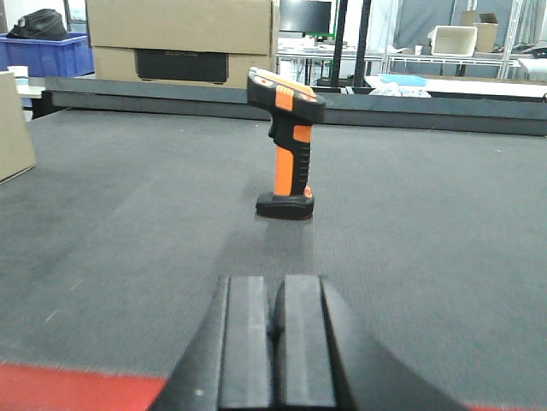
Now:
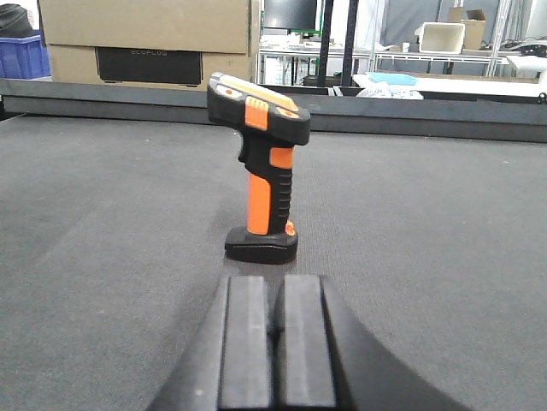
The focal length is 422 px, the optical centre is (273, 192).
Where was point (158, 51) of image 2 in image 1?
[189, 52]
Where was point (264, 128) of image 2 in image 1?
[290, 109]
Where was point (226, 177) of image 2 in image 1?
[251, 159]
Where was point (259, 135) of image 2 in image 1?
[285, 115]
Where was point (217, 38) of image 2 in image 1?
[242, 40]
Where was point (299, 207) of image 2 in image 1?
[314, 182]
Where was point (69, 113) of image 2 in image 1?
[110, 107]
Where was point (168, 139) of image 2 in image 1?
[199, 130]
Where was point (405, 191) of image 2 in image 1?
[406, 171]
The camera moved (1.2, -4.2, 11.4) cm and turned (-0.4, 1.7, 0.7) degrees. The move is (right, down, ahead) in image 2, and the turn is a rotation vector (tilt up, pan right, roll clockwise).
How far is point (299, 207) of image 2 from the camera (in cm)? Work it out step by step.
Match in image 1: (314, 182)
Lens distortion: small
Without the rotation = (314, 182) rotated by (0.4, -1.7, -0.7) degrees = (301, 179)
Shift in y = 179 − 207 = -28 px
Pixels from centre = 179 − 192 = -13 px
Depth = (focal length × move down − pixels from centre × move ahead) / shift = (422 × (-4.2) − (-13) × 11.4) / (-28) = (-1772.4 − (-148.2)) / (-28) = -1624.2 / (-28) = 58.0 cm
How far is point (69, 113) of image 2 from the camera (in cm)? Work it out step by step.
Match in image 1: (110, 107)
Lens distortion: small
Without the rotation = (110, 107) rotated by (0.4, -1.7, -0.7) degrees = (94, 105)
Shift in x = 94 − 69 = 25 px
Pixels from centre = 94 − 273 = -179 px
Depth = (focal length × move right − pixels from centre × move ahead) / shift = (422 × 1.2 − (-179) × 11.4) / 25 = (506.4 − (-2040.6)) / 25 = 2547 / 25 = 101.9 cm
